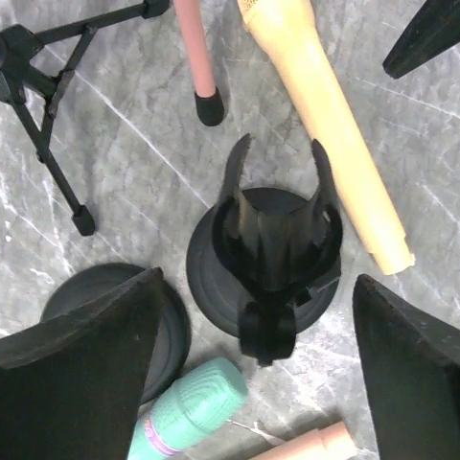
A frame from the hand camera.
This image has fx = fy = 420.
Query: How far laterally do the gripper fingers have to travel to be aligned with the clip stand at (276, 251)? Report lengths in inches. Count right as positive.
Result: 0.3
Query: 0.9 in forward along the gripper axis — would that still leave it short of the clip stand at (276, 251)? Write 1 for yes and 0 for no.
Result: 0
